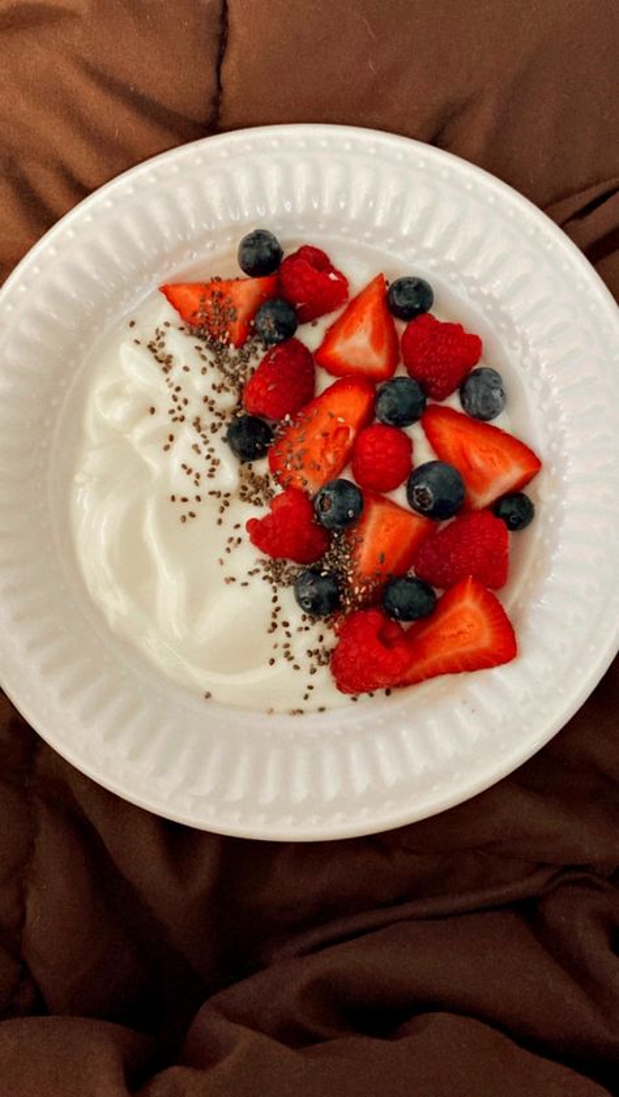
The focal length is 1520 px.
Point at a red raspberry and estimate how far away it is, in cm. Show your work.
Position in the image: (466, 552)
Opposite edges: (415, 568), (508, 539)
Size in pixels = sqrt((508 - 415)^2 + (568 - 539)^2) = 97 px
Actual size ≈ 2.8 cm
Depth = focal length * actual size / size in pixels = 1520 * 2.8 / 97 = 43.9 cm
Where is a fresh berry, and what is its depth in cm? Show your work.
Position in the image: (479, 454)
Opposite edges: (423, 415), (524, 485)
Size in pixels = sqrt((524 - 423)^2 + (485 - 415)^2) = 123 px
Actual size ≈ 3.6 cm
Depth = focal length * actual size / size in pixels = 1520 * 3.6 / 123 = 44.5 cm
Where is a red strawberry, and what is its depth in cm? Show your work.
Position in the image: (221, 304)
Opposite edges: (173, 305), (274, 294)
Size in pixels = sqrt((274 - 173)^2 + (305 - 294)^2) = 102 px
Actual size ≈ 3.0 cm
Depth = focal length * actual size / size in pixels = 1520 * 3.0 / 102 = 44.7 cm
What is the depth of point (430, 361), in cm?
44.2
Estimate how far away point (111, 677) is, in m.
0.459
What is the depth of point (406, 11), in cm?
45.2
